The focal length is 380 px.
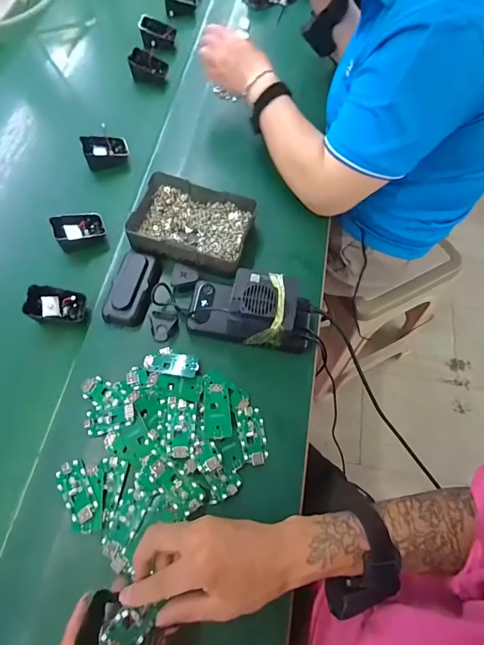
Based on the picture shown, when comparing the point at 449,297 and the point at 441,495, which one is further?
the point at 449,297

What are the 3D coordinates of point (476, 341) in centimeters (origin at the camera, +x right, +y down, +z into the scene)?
(79.0, 6.3, 127.8)

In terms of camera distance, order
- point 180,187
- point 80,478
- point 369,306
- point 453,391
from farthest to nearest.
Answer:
point 453,391 → point 369,306 → point 180,187 → point 80,478

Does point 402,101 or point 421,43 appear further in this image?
point 402,101

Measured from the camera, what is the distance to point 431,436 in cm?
117.1

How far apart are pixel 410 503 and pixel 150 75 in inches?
31.14

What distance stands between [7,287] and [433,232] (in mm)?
874

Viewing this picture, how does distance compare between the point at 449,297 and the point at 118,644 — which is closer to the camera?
the point at 118,644

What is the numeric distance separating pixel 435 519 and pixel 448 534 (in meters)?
0.01

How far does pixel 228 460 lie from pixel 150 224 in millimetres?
339

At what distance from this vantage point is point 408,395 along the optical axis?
1.19 meters

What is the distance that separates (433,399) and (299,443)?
932 mm

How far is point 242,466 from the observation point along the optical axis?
428 millimetres

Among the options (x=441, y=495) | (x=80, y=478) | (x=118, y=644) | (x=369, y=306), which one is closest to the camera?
(x=118, y=644)

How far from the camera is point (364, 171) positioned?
1.674ft

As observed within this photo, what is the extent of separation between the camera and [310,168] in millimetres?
528

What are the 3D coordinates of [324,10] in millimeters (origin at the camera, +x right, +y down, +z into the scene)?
(144, -543, 660)

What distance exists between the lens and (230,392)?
0.46m

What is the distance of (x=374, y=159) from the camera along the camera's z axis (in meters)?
0.50

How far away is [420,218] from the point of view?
0.62 m

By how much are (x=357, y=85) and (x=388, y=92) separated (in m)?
0.06

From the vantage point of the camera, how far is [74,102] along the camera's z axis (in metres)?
0.92

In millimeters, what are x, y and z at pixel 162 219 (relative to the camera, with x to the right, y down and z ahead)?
(-116, -149, 552)
